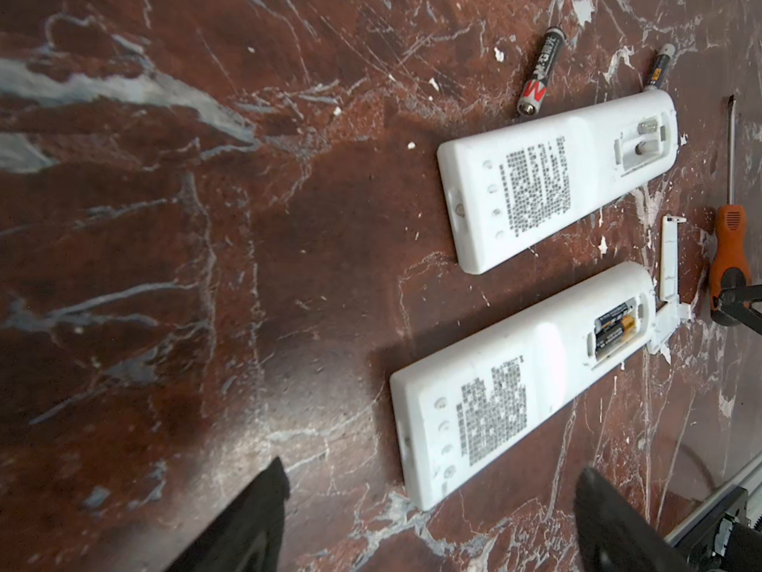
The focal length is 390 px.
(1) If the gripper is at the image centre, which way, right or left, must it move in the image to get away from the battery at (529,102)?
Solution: left
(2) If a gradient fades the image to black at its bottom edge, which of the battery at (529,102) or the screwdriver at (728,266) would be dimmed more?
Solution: the screwdriver
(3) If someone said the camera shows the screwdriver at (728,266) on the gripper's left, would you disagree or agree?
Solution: disagree
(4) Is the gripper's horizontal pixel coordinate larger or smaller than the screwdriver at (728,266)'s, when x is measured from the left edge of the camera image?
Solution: smaller
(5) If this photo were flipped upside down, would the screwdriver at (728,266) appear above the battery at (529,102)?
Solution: yes
